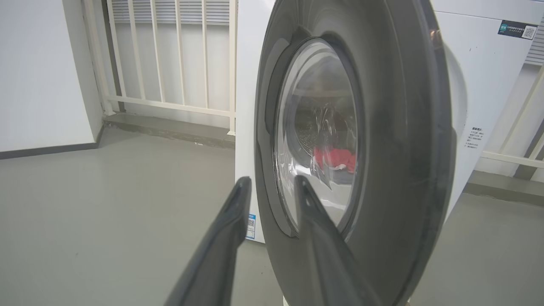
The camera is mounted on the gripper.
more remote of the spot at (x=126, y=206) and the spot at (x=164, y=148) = spot at (x=164, y=148)
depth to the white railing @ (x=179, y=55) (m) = 1.38
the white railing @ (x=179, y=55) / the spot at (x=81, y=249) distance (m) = 1.25
